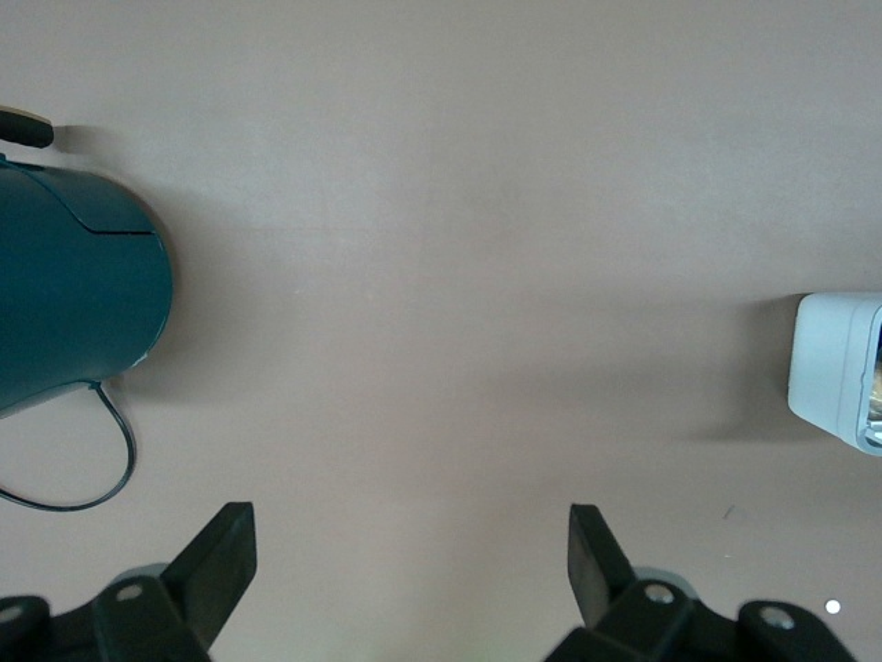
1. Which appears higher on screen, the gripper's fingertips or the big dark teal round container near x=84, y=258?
In the photo, the big dark teal round container near x=84, y=258 appears higher than the gripper's fingertips.
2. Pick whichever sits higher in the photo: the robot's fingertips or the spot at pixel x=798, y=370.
In the photo, the spot at pixel x=798, y=370 appears higher than the robot's fingertips.
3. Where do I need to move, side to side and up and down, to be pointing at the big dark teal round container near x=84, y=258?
The move is 30.2 centimeters left and 10.4 centimeters up.
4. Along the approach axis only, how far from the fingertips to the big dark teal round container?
About 30.3 centimeters, forward only.
